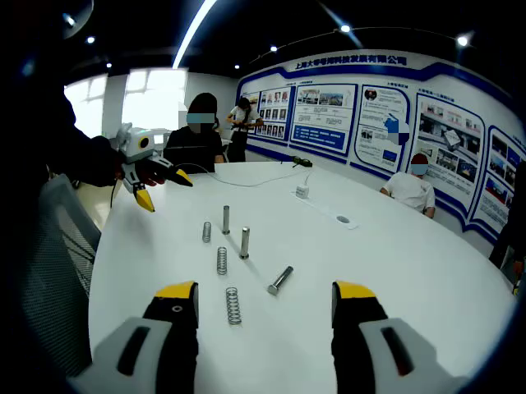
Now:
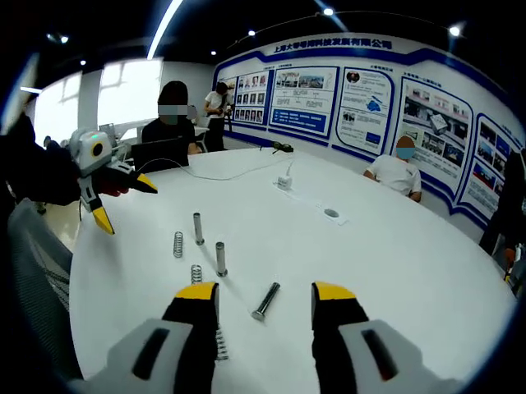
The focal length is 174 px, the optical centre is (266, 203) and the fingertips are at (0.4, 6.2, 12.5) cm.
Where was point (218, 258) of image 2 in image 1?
[242, 244]
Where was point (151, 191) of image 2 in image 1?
[187, 184]
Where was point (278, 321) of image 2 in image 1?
[290, 298]
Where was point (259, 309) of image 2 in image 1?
[274, 284]
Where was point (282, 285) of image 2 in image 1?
[294, 270]
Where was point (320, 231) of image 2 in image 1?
[332, 233]
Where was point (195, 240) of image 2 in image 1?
[221, 231]
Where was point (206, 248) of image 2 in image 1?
[231, 237]
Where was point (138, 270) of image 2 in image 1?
[168, 249]
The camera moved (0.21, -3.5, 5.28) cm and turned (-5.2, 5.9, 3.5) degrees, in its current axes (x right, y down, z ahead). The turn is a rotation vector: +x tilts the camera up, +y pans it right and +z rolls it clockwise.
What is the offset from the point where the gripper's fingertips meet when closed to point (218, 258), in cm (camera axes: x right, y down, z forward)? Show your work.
Same point in image 1: (242, 244)
Lens distortion: too large to triangulate
Depth ≈ 21.4 cm
Right of the camera ≈ -6.3 cm
Down from the camera ≈ 7.4 cm
Offset = (right, down, depth) − fingertips = (-6.3, 7.4, 21.4) − (0.4, 6.2, 12.5) = (-6.7, 1.2, 8.9) cm
Is that point where the fingertips would close? no
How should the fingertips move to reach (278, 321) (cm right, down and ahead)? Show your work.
Same point in image 1: (290, 298)
Lens distortion: too large to triangulate
Depth ≈ 17.6 cm
Right of the camera ≈ 1.5 cm
Down from the camera ≈ 14.5 cm
Offset = (right, down, depth) − fingertips = (1.5, 14.5, 17.6) − (0.4, 6.2, 12.5) = (1.1, 8.3, 5.1) cm
Is that point where the fingertips would close? no
